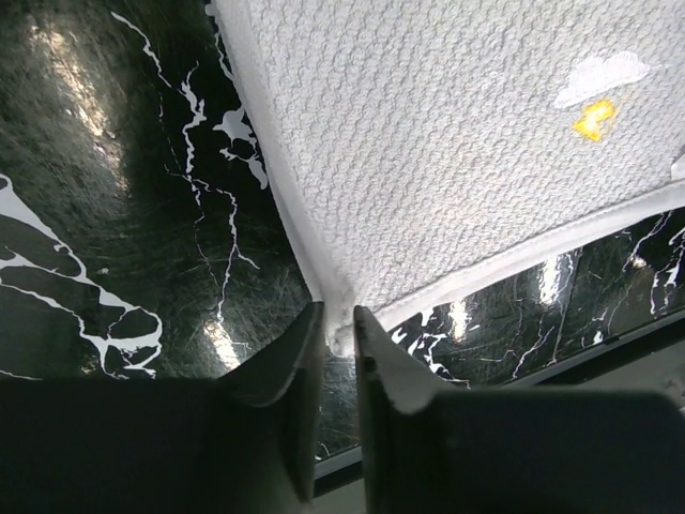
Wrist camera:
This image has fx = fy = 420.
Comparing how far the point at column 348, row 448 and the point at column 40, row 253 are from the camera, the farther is the point at column 348, row 448.
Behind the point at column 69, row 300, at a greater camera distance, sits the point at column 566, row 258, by 0.074 m.
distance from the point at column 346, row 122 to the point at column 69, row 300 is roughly 0.107 m
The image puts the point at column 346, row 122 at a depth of 0.127 m.
